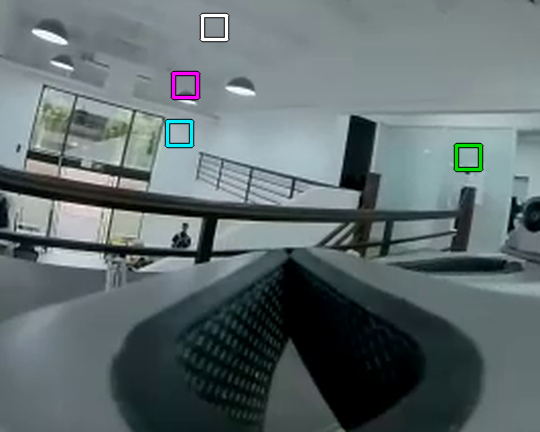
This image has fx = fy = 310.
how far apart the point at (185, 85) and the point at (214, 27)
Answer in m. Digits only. 2.16
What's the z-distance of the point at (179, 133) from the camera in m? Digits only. 7.02
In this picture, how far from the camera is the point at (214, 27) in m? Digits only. 4.83
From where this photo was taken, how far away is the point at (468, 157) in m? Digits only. 4.67
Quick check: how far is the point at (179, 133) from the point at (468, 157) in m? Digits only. 6.16
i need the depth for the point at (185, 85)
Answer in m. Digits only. 6.72
